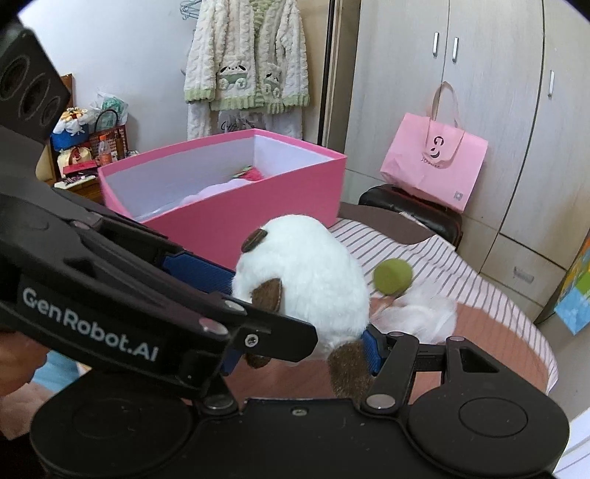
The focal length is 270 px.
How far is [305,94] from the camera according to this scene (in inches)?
41.86

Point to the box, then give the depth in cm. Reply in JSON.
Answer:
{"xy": [229, 192], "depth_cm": 23.8}

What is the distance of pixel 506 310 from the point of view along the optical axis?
0.298 metres

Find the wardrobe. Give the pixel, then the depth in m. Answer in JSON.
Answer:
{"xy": [461, 92], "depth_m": 0.677}

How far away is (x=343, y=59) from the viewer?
1010 millimetres

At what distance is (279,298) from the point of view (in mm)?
112

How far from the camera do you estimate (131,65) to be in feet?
3.253

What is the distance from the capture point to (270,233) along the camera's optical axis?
13.1 centimetres

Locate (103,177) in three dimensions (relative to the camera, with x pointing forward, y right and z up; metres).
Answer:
(0.266, -0.241, 0.103)

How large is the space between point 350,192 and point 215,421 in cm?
118.9

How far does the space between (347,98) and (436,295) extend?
3.447ft

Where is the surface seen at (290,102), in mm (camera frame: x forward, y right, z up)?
(1079, -36, 698)

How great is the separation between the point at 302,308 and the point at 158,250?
8.8cm

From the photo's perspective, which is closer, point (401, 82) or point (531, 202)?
point (531, 202)

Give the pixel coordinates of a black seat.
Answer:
(413, 210)

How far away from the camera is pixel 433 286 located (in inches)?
10.01

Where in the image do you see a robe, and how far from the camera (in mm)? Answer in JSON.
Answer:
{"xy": [247, 63], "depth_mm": 882}

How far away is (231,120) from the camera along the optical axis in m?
1.470

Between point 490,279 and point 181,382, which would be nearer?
point 181,382

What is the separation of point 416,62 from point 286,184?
86.5cm

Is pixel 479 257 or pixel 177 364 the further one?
pixel 479 257
